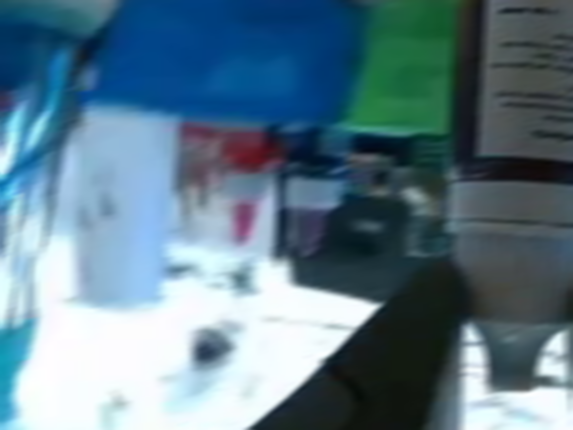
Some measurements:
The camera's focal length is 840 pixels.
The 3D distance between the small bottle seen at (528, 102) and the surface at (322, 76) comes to 24.6 cm.
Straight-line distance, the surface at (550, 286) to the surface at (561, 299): 0.2 cm.
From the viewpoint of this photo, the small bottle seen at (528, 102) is 9.4 cm away.
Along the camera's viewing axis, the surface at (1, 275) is 48.2 cm out.
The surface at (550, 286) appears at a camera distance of 9.5 cm.
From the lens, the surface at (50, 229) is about 52.1 cm away.
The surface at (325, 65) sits 33.7 cm from the camera.
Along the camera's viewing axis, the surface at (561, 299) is 9.5 cm out.
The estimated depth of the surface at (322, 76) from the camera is 33.6 cm.
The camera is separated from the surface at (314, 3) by 34.1 cm.
